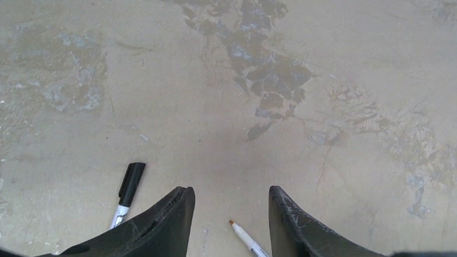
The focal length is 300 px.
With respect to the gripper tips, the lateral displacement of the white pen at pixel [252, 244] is 1.5 centimeters right.
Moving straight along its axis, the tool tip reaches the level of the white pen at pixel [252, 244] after 4.6 centimeters.
